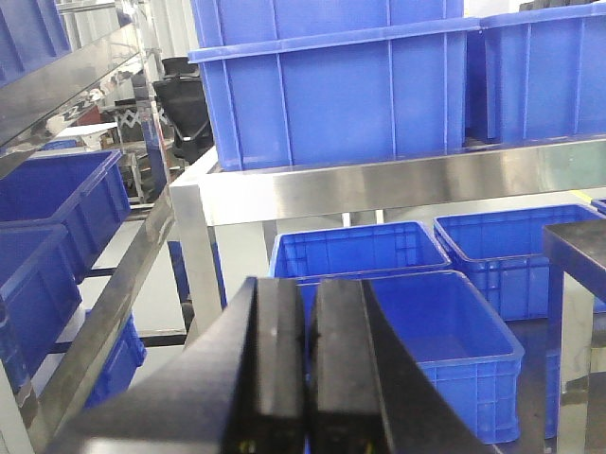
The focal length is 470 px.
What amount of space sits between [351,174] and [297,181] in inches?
2.58

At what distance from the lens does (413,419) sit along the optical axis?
0.224 feet

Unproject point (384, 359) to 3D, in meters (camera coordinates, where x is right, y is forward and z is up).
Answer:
(0.016, 0.084, -0.028)

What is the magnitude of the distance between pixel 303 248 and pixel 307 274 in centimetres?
8.4

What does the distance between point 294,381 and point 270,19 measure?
0.55 m

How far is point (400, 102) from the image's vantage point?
0.59 m

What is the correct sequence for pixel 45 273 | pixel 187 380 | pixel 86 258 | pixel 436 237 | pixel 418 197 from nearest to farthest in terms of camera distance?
pixel 187 380, pixel 418 197, pixel 45 273, pixel 86 258, pixel 436 237

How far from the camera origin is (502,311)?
1.10 m

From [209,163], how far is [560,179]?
456 millimetres

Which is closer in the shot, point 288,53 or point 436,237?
point 288,53

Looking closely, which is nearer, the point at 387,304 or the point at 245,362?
the point at 245,362

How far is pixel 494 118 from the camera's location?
630mm

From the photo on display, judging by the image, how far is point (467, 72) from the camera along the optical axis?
2.235 feet

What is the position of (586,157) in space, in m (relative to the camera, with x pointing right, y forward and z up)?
(0.342, 0.555, 0.057)

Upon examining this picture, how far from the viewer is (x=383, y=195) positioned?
1.867 feet

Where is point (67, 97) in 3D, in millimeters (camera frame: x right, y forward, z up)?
(-398, 821, 189)

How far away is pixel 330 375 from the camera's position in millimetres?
81

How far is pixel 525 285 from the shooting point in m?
1.08

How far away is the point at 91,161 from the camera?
1.20 meters

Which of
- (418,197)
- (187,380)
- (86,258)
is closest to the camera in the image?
(187,380)

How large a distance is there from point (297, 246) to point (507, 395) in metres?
0.72

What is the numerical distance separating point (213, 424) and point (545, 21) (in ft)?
2.14
